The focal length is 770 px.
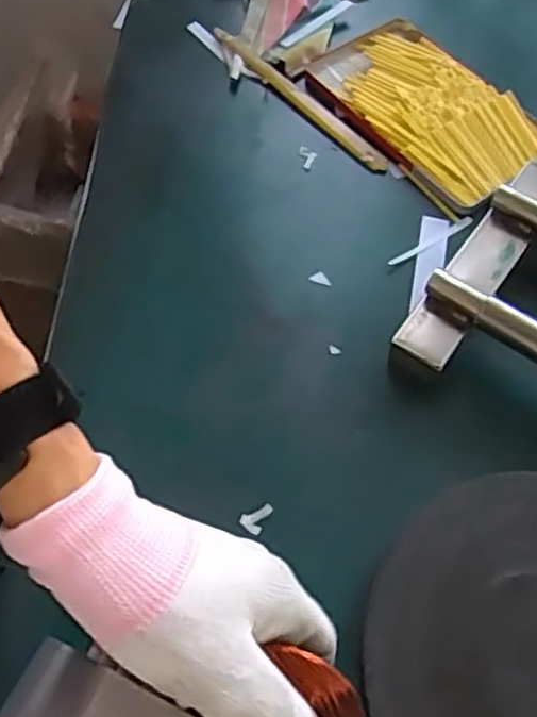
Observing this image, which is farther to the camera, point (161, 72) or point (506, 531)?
point (161, 72)

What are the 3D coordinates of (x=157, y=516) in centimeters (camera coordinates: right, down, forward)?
(-4.2, 5.9, 30.8)

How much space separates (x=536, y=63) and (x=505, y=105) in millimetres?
291

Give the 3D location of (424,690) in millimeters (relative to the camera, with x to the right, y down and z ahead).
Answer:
(80, 165, 413)

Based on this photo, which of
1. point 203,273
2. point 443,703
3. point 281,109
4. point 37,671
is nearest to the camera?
point 37,671

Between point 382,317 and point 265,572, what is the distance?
0.26m

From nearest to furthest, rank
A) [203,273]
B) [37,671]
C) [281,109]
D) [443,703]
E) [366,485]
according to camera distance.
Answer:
[37,671]
[443,703]
[366,485]
[203,273]
[281,109]

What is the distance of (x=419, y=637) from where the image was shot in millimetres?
425

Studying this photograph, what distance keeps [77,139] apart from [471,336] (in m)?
0.92

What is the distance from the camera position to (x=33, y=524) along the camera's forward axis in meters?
0.28

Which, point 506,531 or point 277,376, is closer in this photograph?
point 506,531

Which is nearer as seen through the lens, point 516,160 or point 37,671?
point 37,671

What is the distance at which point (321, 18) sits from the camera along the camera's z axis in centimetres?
66.0

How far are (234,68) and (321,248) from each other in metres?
0.20

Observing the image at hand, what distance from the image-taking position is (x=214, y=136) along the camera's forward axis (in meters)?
0.62

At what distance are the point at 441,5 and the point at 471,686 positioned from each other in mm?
744

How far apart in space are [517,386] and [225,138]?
0.992ft

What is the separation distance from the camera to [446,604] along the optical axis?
432mm

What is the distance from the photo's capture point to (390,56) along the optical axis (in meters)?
0.64

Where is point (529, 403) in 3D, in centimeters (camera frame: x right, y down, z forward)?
(16.8, 2.7, 49.4)

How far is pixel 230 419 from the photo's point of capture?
49.1cm

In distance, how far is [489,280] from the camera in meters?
0.52

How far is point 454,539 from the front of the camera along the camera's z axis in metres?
0.45
